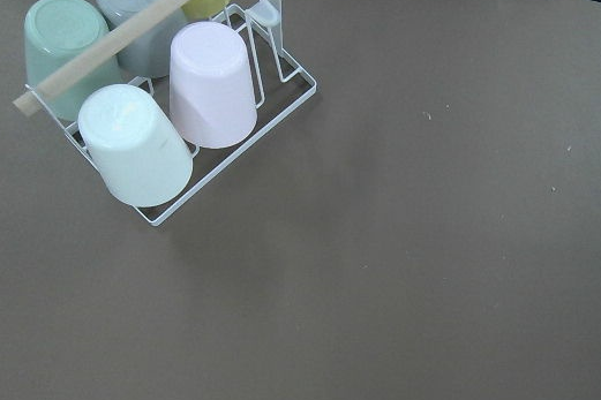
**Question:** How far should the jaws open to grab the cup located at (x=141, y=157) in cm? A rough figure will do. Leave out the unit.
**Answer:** 6

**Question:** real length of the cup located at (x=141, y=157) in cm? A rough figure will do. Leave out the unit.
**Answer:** 10

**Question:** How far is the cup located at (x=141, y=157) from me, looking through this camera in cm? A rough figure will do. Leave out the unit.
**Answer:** 40

